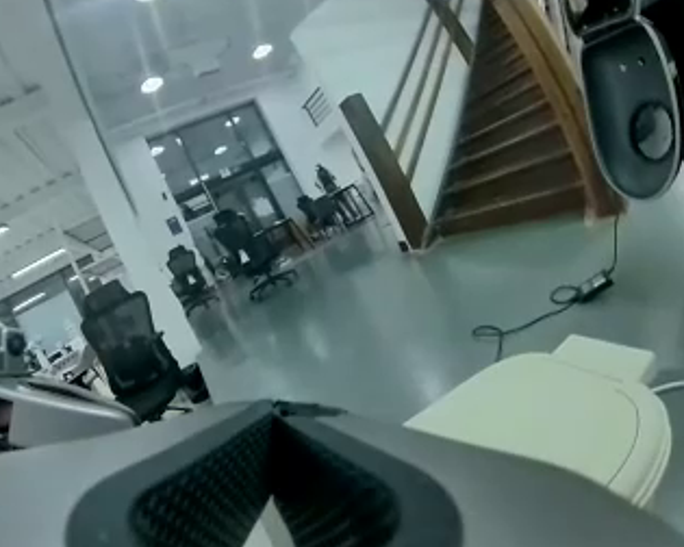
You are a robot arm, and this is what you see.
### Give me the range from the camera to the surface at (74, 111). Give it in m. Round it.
Roughly 1.93 m.

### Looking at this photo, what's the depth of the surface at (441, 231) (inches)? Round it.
Roughly 104 in.

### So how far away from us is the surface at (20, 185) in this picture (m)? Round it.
Roughly 2.68 m.

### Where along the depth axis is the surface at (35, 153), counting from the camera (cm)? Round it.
Roughly 239 cm.

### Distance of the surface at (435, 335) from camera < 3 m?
Yes.

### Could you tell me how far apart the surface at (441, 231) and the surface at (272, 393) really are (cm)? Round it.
Roughly 183 cm.

